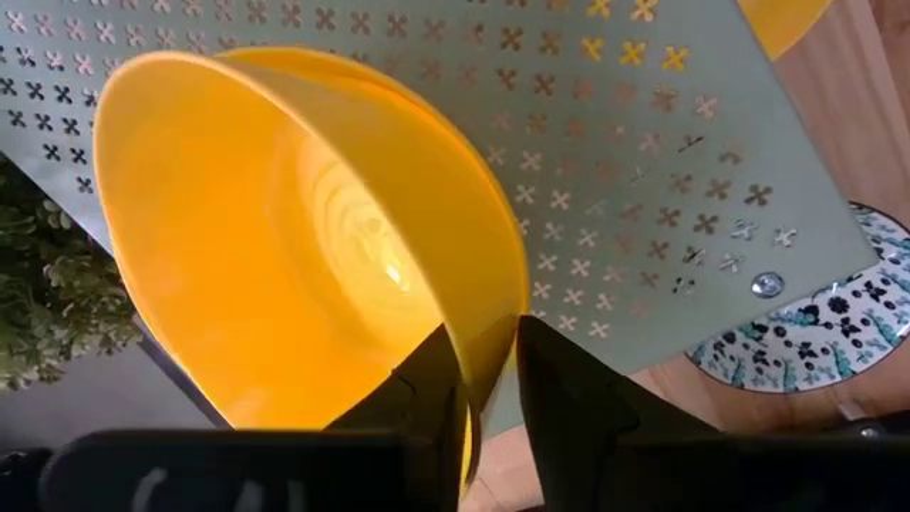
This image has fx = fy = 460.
> My fingers need to get to the yellow mini bowl at (314, 228). Left or right, up or down, forward or back, by how much each?
A: 0.059 m to the left, 0.012 m up, 0.054 m forward B: 0.059 m to the right, 0.012 m up, 0.054 m forward
A
> How far left or right should I steer the arm to line up with the leafy plant?
A: 0.202 m to the left B: 0.202 m to the right
A
> find the forward offset of the leafy plant from the fingertips along the gripper's axis
A: 0.103 m B: 0.058 m
A
